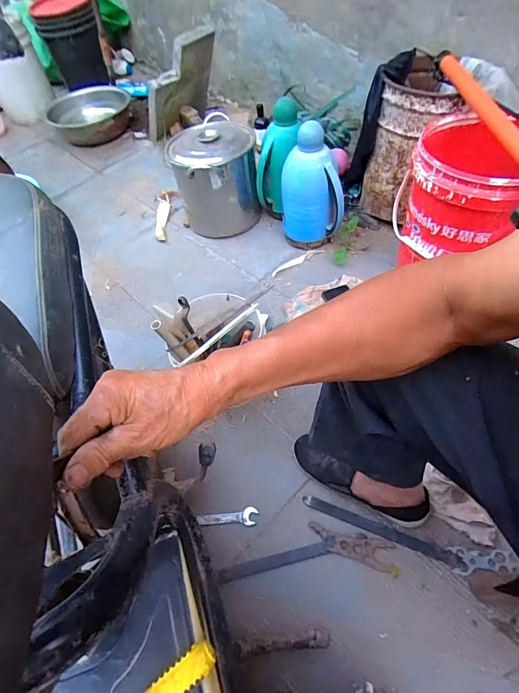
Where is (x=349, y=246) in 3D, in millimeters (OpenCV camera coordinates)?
(291, -322, 1200)

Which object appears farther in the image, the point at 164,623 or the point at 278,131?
the point at 278,131

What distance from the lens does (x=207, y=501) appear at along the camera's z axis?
0.753 m

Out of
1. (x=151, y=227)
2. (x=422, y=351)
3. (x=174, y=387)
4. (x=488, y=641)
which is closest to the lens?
(x=174, y=387)

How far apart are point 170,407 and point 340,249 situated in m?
1.030

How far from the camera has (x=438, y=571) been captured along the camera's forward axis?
66.2 cm

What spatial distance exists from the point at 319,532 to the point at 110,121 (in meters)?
1.953

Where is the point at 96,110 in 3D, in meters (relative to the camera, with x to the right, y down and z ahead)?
(-0.755, -1.088, 1.714)

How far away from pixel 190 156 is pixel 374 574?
1.138 m

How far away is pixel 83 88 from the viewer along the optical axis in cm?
165.1

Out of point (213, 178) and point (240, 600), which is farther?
point (213, 178)

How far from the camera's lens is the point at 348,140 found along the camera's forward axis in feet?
6.125

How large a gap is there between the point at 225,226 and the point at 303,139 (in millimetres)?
404

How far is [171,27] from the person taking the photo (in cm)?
178.6

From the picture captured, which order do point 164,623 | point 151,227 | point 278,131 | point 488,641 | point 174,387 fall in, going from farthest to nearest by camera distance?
point 151,227 > point 278,131 > point 488,641 > point 164,623 > point 174,387

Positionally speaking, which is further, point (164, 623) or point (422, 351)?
point (164, 623)

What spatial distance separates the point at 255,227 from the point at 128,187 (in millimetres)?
663

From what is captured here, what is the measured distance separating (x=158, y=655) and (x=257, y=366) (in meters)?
0.359

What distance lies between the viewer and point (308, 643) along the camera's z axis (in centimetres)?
61.1

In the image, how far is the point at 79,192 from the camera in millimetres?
1509

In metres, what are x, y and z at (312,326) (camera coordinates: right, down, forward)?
(0.042, -0.015, 0.291)

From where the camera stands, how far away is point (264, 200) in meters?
1.231

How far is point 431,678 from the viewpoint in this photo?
58.7 cm
